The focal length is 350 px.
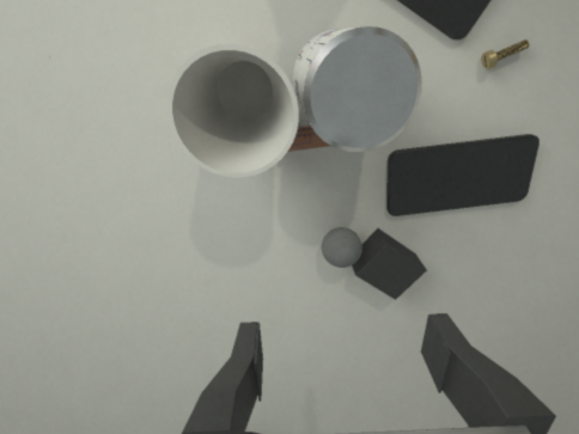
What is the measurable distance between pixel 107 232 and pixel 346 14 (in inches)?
12.35

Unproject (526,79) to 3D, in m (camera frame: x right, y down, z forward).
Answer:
(0.218, -0.127, 0.320)

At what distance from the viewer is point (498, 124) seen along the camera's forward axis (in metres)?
0.34

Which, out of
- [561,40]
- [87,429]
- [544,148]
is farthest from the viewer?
[87,429]

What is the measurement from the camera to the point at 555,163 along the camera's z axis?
360 millimetres

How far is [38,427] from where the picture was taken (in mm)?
510

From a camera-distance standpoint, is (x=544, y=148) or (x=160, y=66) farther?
(x=544, y=148)

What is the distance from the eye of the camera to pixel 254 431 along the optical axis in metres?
0.54

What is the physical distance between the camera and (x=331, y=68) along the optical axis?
0.20m

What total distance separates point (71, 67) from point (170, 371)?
38.0cm

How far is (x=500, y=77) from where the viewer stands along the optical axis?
0.32 metres

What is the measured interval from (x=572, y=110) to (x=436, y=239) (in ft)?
0.58

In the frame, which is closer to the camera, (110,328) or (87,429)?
(110,328)

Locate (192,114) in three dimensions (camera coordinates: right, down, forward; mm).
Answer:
(-68, -71, 241)

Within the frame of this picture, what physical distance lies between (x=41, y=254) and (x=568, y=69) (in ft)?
1.82

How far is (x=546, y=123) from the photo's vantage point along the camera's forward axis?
340mm

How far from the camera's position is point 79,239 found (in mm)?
372
